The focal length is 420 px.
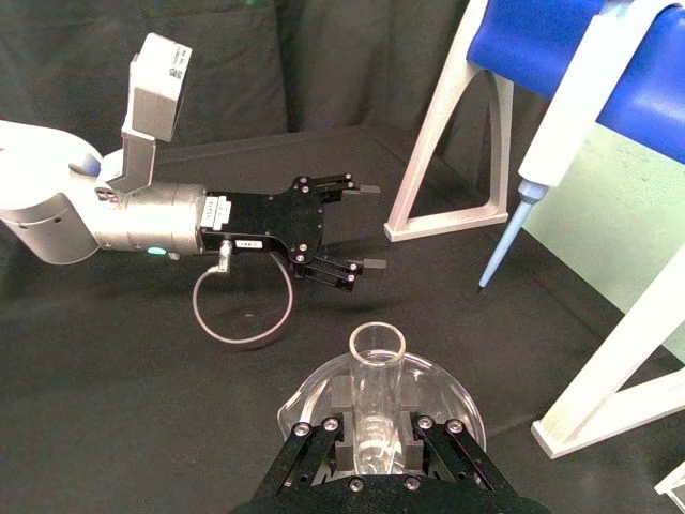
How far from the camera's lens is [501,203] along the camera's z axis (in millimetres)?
538

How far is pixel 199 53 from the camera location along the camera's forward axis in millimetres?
631

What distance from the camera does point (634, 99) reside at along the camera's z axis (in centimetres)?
25.6

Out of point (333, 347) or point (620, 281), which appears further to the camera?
point (620, 281)

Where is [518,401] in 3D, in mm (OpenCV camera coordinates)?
(148, 120, 350)

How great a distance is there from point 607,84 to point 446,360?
24.5cm

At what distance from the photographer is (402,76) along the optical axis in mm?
749

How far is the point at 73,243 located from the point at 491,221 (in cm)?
46.3

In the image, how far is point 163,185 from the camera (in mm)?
329

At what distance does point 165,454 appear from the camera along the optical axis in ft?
1.009

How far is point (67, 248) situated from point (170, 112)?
17.9 cm

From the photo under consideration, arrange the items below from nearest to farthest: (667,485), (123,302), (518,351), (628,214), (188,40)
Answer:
(667,485)
(518,351)
(123,302)
(188,40)
(628,214)

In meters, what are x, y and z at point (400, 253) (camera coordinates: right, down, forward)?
(0.070, -0.006, 0.498)

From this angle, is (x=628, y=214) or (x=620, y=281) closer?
(x=628, y=214)

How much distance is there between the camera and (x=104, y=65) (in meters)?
0.615

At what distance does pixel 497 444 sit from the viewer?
32.1 cm

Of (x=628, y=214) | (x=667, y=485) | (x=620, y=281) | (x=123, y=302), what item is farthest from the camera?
(x=620, y=281)

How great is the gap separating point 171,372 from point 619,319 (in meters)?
0.427

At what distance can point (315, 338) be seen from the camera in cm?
39.4

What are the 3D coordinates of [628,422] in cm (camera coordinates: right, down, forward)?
(22.0, 12.6, 32.0)

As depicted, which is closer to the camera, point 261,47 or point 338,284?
point 338,284

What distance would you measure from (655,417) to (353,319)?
259 mm

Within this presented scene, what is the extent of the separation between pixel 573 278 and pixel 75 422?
1.624ft
